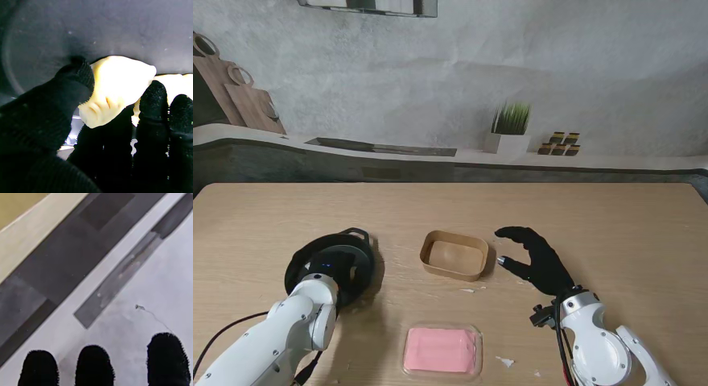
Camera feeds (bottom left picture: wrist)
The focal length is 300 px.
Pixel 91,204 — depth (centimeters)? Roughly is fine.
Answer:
58 centimeters
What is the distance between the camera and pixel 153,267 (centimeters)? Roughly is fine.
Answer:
55 centimeters
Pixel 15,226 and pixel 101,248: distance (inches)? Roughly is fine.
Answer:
7 inches
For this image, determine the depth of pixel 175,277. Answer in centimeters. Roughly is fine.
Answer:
55 centimeters
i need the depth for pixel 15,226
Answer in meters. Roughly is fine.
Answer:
0.39 meters
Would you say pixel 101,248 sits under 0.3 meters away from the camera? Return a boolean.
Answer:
false
